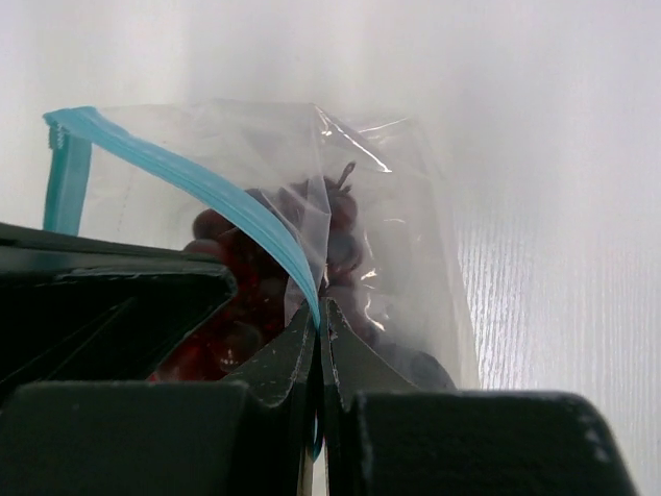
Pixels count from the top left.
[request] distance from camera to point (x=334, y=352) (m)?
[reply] 0.095 meters
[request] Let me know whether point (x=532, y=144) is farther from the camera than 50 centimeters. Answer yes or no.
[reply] no
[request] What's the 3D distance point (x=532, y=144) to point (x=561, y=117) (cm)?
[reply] 2.2 centimeters
